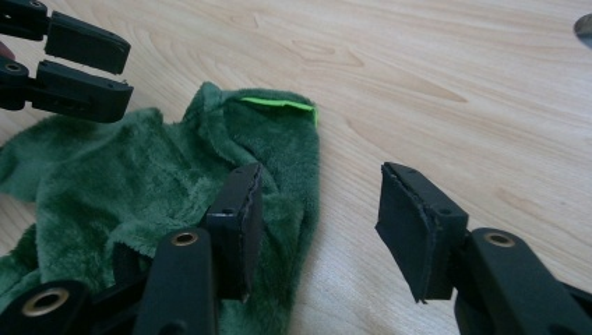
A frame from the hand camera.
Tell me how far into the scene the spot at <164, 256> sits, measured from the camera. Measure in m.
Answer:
about 0.062 m
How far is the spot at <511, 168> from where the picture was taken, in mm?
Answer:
about 160 mm
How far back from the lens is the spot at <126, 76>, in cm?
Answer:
about 24.1 cm
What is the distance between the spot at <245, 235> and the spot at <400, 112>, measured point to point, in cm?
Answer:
about 14.9 cm
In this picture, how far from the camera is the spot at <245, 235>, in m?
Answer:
about 0.072 m
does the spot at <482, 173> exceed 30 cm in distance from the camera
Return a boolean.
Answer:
false
